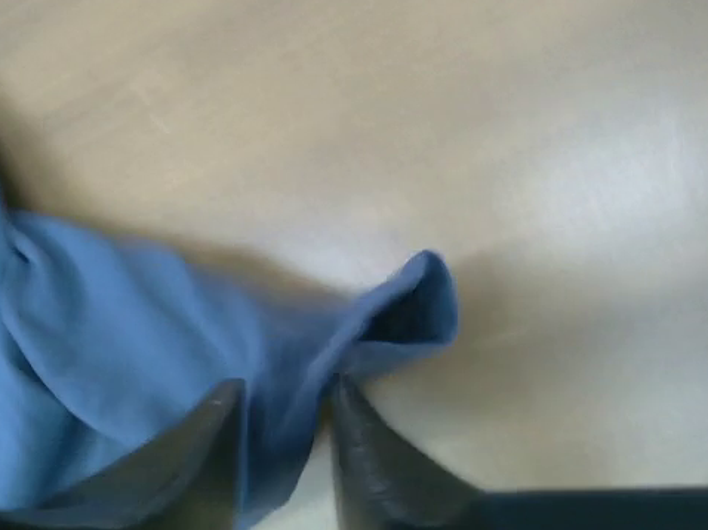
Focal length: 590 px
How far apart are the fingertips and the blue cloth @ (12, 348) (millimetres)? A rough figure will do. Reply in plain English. Roughly 160 millimetres.
